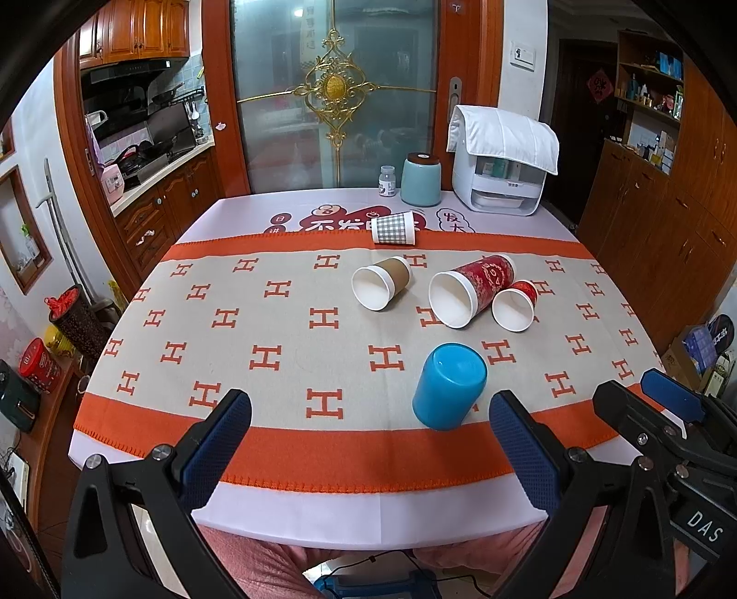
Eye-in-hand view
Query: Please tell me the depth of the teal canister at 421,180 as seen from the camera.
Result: Its depth is about 68.2 cm.
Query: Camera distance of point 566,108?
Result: 185.9 cm, roughly.
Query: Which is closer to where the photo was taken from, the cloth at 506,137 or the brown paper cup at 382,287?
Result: Pretty sure it's the brown paper cup.
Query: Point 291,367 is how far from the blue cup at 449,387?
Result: They're about 22.3 cm apart.
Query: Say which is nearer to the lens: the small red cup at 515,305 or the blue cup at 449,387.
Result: The blue cup sits closer.
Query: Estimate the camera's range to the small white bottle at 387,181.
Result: 75.2 cm.
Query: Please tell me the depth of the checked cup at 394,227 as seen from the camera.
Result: It's roughly 55.1 cm from the lens.
